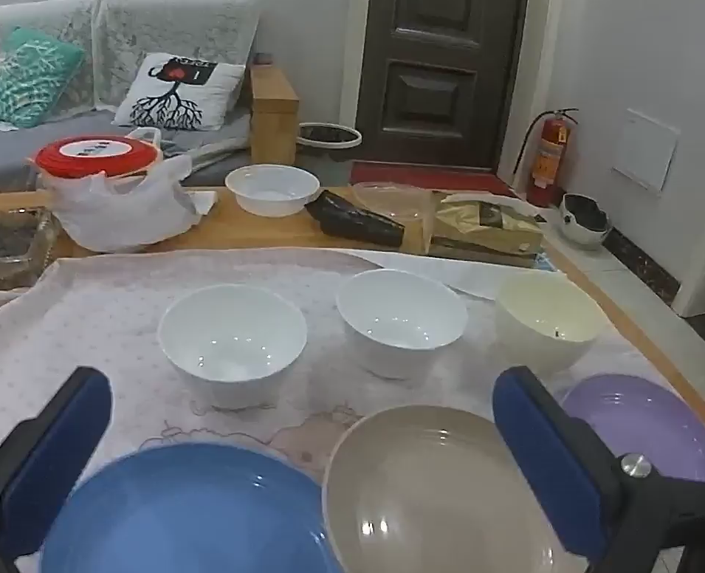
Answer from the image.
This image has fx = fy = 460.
**how far away is the blue plate at (195, 565) from the camera in this shot**
I'd say 23.1 centimetres.

**Please give distance of the white plastic bowl at (272, 187) from the beige plate at (446, 521).**
That's roughly 56.5 centimetres.

**what depth is the purple plate at (652, 425) at**
Approximately 36.9 centimetres.

